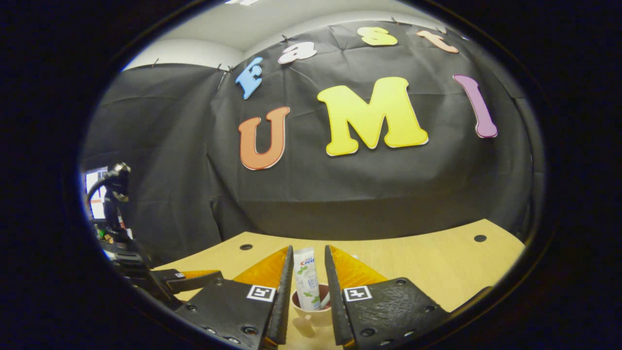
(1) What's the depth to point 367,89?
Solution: 0.452 meters
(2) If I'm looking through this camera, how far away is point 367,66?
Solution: 0.448 meters
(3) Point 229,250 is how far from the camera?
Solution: 0.463 meters
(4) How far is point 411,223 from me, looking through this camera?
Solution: 0.403 meters
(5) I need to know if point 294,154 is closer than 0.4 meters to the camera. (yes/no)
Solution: No
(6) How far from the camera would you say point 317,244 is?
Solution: 0.498 meters
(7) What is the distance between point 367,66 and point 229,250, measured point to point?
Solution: 0.990 meters
